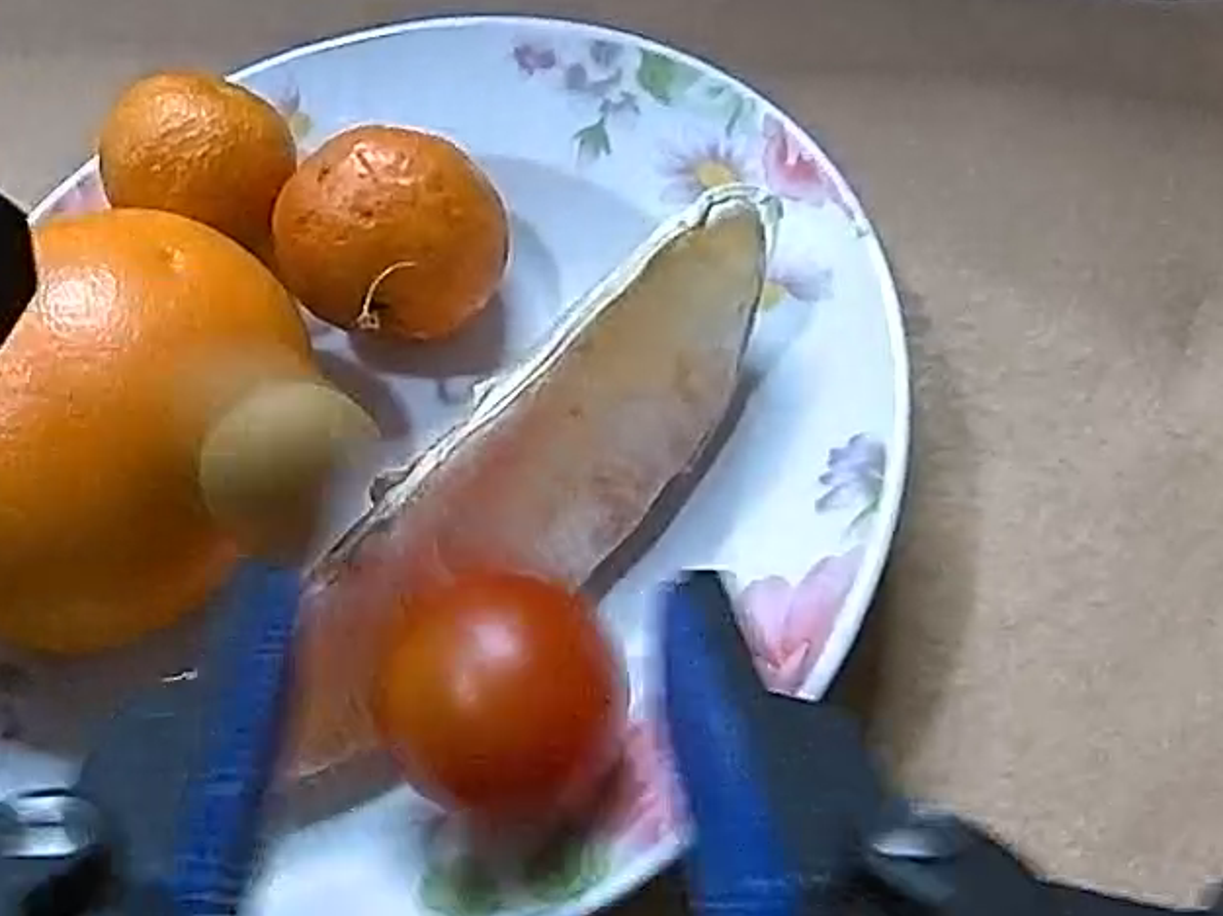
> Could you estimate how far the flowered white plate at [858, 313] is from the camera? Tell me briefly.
Looks like 16.7 cm.
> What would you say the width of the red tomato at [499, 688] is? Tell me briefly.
Just about 3.1 cm.
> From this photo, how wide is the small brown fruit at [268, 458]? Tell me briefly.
Around 2.1 cm across.
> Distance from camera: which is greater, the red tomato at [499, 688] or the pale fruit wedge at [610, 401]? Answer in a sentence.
It's the pale fruit wedge.
